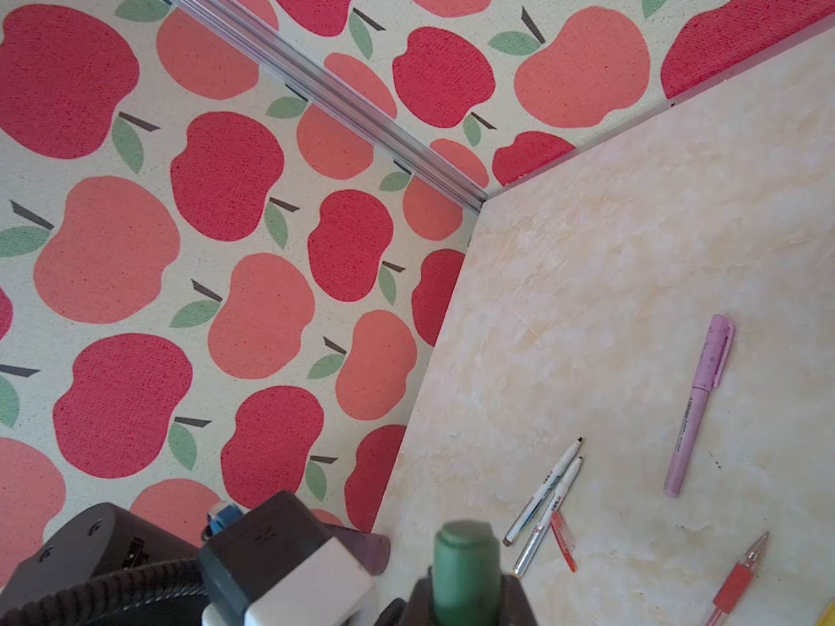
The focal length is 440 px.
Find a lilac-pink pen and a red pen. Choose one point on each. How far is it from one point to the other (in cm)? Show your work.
Lilac-pink pen: at (715, 352), depth ≈ 33.5 cm
Red pen: at (732, 590), depth ≈ 27.5 cm
Gap across the image ≈ 14.3 cm
Depth gap = 33.5 - 27.5 = 6.0 cm
Total distance = √(gap across the image² + depth gap²) = √(14.3² + 6.0²) = 15.5 cm
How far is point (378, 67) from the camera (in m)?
0.662
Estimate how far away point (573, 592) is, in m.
0.373
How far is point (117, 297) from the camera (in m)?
0.584
